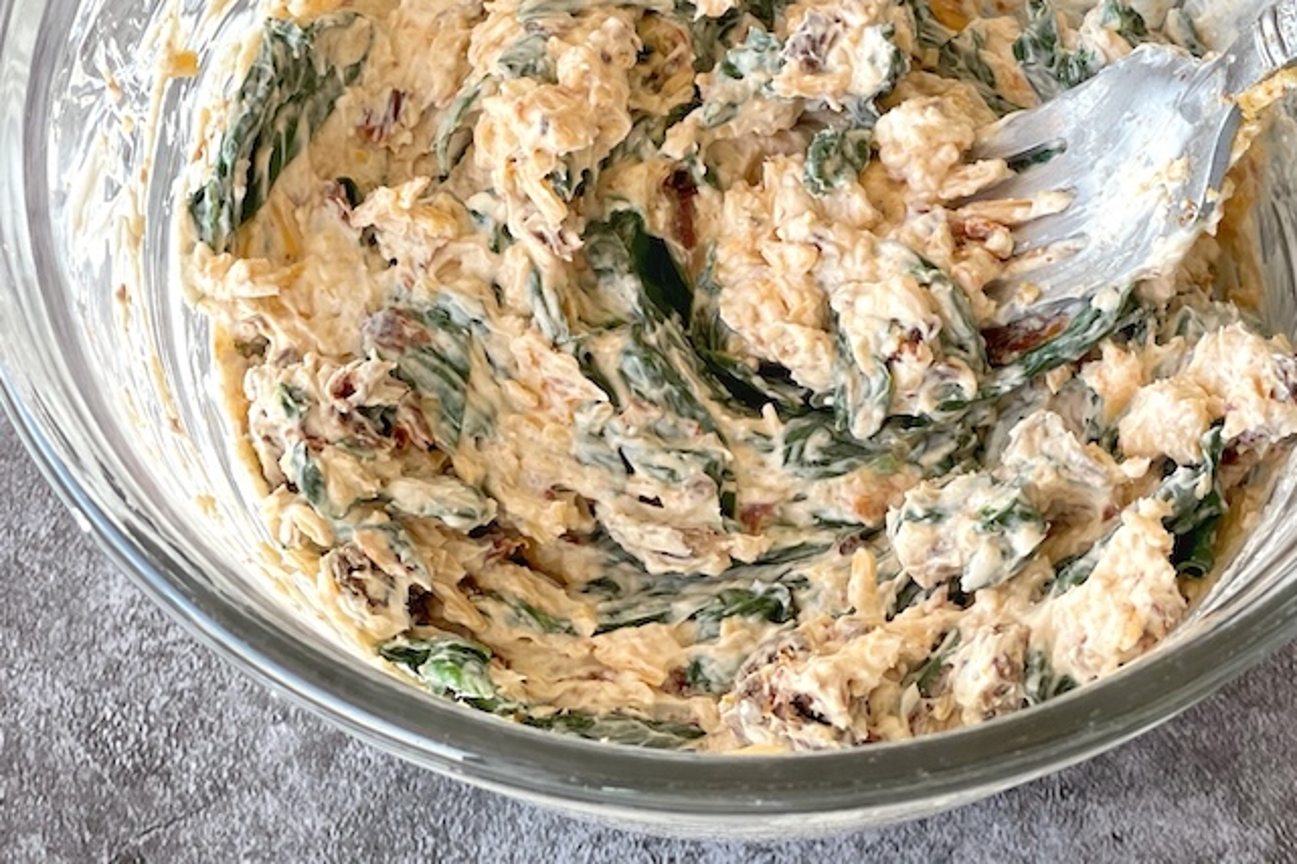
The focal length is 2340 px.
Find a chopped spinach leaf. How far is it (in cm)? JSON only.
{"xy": [276, 116], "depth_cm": 33.7}
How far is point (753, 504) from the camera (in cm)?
32.8
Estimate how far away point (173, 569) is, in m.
0.281
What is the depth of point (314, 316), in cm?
32.9
